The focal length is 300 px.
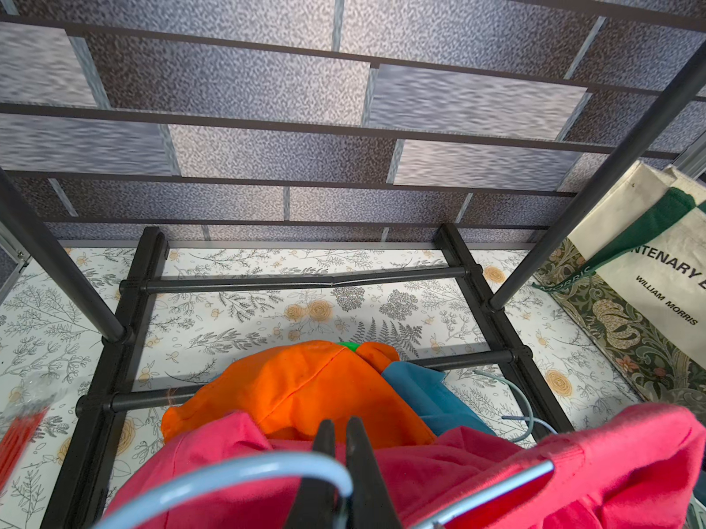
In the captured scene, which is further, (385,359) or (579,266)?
(579,266)

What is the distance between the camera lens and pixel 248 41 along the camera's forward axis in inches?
14.12

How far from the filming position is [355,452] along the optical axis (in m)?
0.08

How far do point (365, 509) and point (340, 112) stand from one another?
46.1cm

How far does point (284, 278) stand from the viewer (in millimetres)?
485

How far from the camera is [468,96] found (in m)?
0.46

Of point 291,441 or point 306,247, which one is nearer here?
point 291,441

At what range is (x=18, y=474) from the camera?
0.29 meters

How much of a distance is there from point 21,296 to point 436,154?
0.68 meters

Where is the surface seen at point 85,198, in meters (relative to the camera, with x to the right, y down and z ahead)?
(-0.439, -0.102, 0.460)

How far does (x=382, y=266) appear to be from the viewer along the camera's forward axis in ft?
1.87

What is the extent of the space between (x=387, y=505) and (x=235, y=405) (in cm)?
25.6

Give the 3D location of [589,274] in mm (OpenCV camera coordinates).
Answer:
(393, 15, 522)

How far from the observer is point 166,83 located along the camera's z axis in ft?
1.22

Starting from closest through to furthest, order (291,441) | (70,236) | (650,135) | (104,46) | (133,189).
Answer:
(291,441), (650,135), (104,46), (133,189), (70,236)

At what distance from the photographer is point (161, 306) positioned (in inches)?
17.25

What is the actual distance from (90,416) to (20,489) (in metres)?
0.09
